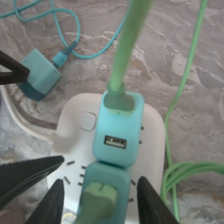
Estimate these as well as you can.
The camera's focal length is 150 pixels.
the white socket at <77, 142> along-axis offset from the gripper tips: 4.2 centimetres
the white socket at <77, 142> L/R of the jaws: left
